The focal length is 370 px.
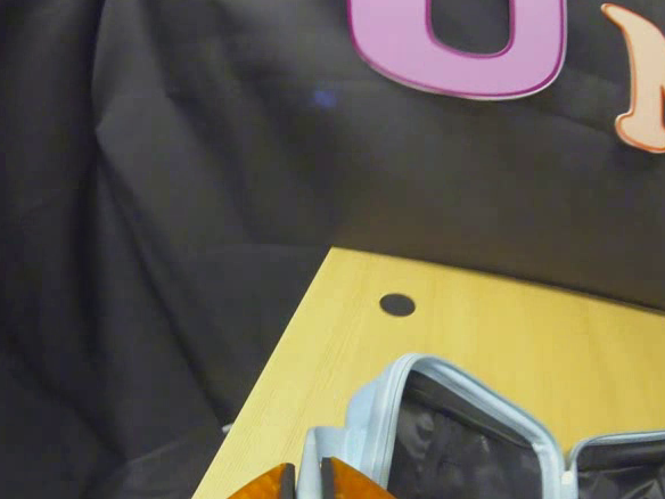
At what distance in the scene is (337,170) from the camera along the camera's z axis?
53.7cm

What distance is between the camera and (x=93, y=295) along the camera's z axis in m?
0.548

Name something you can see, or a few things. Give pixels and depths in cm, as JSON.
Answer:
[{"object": "table", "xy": [553, 330], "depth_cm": 46.0}]

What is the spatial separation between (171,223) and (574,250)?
711 millimetres

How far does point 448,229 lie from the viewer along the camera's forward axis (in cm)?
55.6

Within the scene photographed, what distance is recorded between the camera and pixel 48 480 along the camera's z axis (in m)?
0.398

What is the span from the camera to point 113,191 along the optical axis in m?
0.568

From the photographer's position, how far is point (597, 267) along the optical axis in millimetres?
515

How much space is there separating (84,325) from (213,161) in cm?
39.8

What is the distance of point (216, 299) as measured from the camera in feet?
2.388

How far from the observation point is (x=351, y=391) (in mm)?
373

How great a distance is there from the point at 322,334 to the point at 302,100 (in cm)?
36.6

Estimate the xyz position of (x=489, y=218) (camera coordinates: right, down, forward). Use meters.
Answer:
(0.239, -0.063, 0.524)

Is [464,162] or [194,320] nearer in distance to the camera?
[464,162]

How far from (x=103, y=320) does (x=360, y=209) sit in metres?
0.508

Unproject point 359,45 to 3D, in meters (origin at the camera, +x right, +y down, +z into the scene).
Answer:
(0.038, -0.311, 0.411)

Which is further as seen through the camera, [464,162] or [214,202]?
[214,202]
